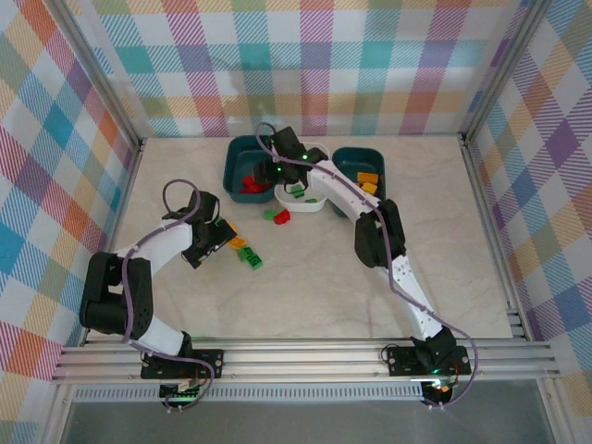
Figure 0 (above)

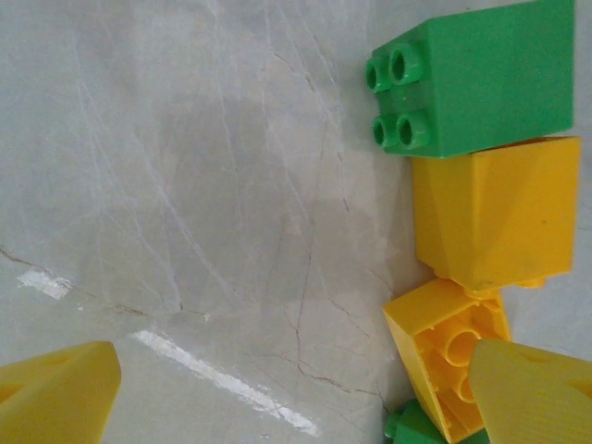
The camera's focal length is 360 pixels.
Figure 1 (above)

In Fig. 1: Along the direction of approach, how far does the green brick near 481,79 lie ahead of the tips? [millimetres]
23 millimeters
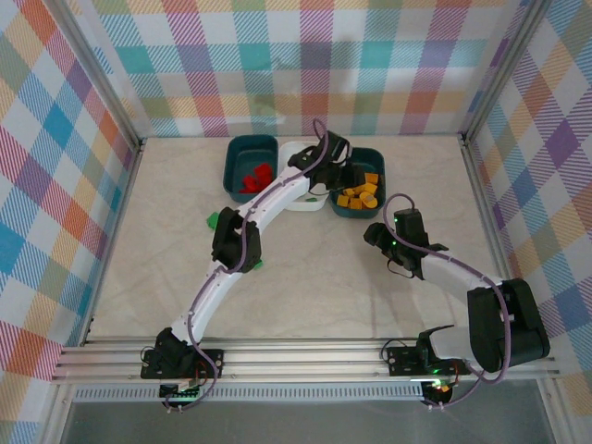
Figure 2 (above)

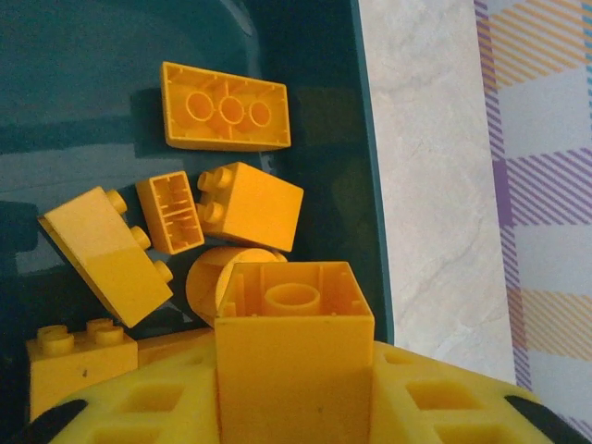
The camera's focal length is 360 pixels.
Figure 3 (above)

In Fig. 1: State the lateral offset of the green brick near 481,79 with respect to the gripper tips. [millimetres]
right: 44 millimeters
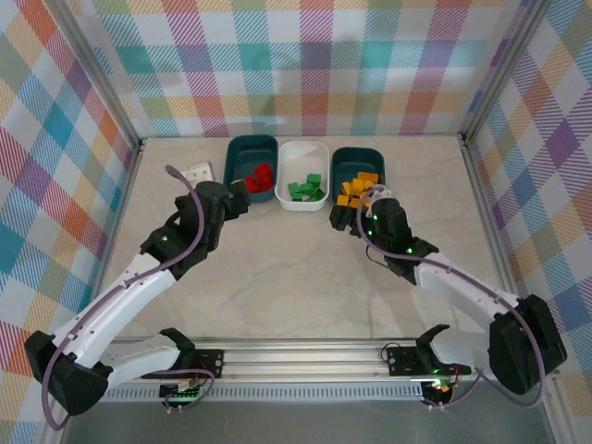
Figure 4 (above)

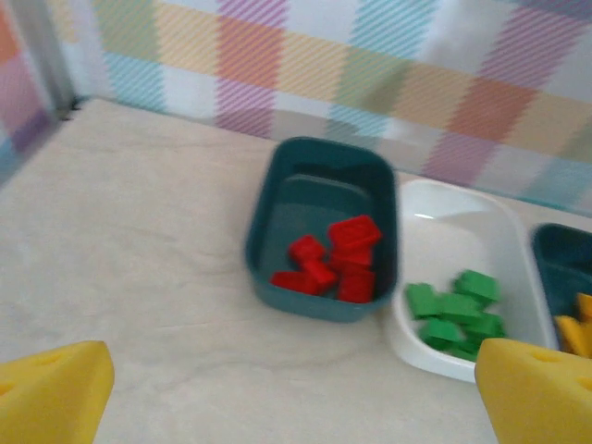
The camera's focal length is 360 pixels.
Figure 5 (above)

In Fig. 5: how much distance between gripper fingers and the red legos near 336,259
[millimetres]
330 millimeters
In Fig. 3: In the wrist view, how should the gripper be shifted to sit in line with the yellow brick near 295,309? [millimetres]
right: 0 millimeters / up: 21 millimeters
